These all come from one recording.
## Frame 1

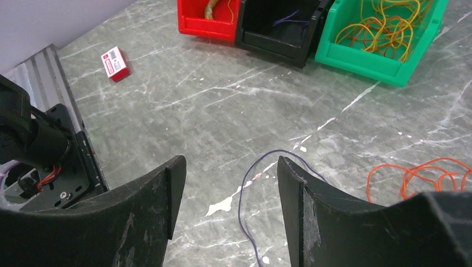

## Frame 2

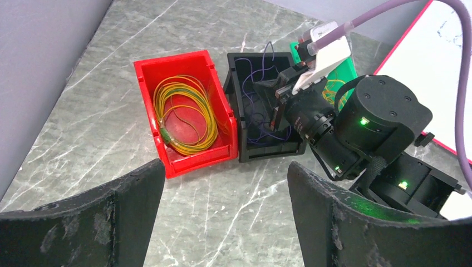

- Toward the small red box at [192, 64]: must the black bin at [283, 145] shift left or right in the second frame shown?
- Left.
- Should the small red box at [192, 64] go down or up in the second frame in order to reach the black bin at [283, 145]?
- Down.
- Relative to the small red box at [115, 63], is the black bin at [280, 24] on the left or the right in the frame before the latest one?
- Right.
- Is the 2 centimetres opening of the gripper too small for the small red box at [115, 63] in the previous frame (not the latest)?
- Yep.
